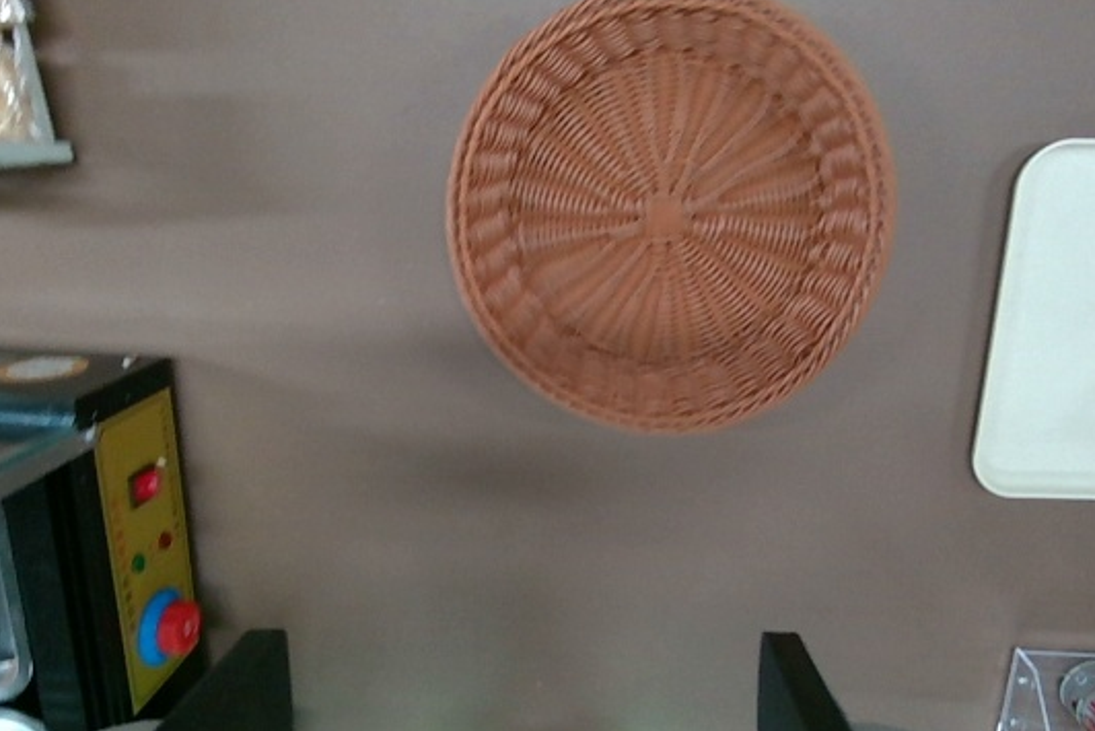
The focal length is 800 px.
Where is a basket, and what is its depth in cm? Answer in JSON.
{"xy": [674, 182], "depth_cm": 55.8}
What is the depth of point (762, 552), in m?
0.651
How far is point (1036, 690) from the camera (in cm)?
67.2
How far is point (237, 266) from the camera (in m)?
0.607
